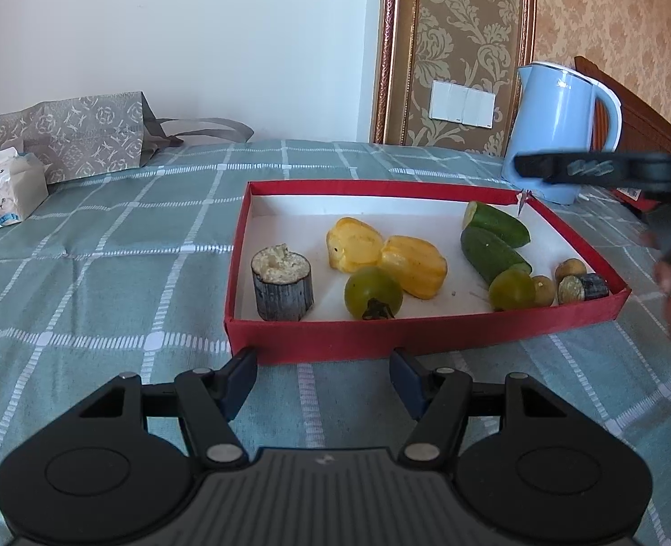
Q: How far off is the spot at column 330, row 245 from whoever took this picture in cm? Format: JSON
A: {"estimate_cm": 23.9}
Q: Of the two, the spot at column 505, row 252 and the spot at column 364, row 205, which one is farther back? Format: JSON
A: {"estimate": "spot at column 364, row 205"}
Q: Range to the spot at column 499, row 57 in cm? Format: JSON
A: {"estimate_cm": 60.9}
